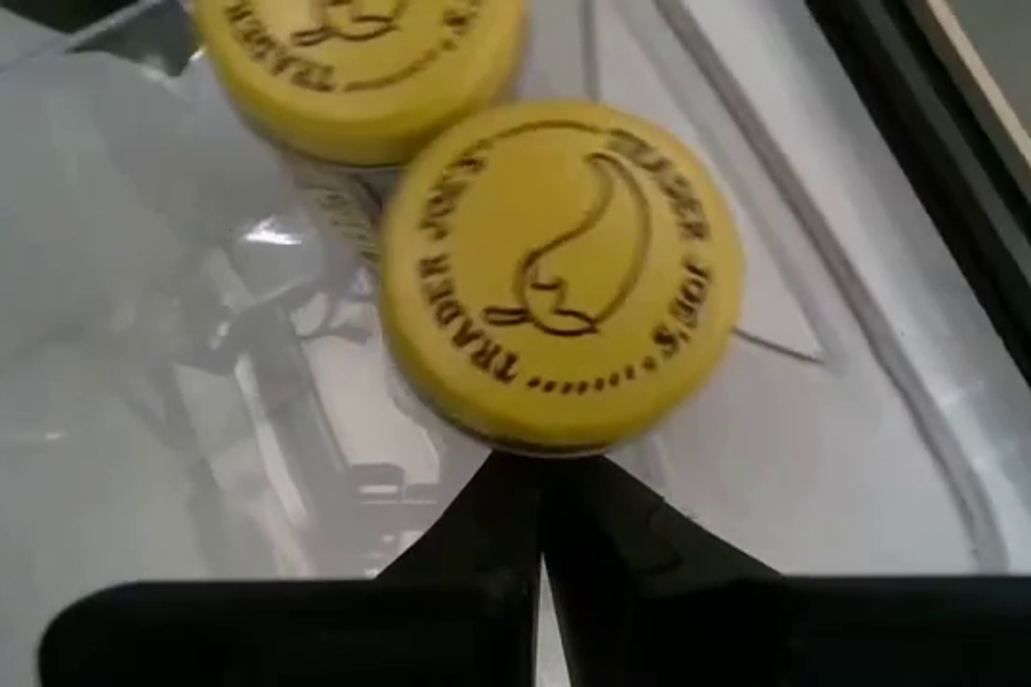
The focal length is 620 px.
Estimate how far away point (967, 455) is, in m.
0.188
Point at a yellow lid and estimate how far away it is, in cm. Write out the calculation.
Pixel: (560, 270)
Edge pixels: (382, 278), (739, 278)
Span in the image = 739 − 382 = 357 px
True span ≈ 4.5 cm
Distance from the camera = focal length × true span / span in the image = 620 × 4.5 / 357 = 7.8 cm
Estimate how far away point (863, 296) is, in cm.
19.6
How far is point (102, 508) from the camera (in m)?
0.191
